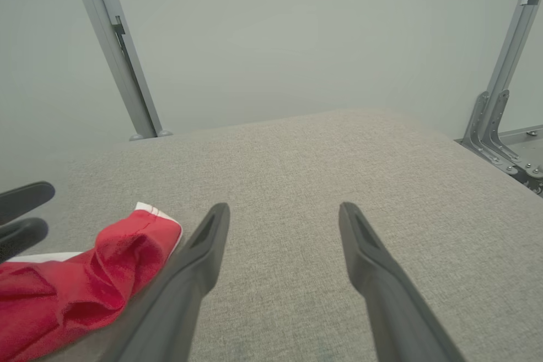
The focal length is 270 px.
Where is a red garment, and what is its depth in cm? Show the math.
Pixel: (38, 303)
Edge pixels: (41, 262), (72, 341)
Span in pixels = √((72 - 41)² + (341 - 262)²) = 85 px
Real span ≈ 5.0 cm
Distance from the camera = focal length × real span / span in pixels = 270 × 5.0 / 85 = 15.9 cm
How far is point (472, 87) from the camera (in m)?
0.817
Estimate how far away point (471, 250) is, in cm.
20.0
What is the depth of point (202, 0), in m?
0.565
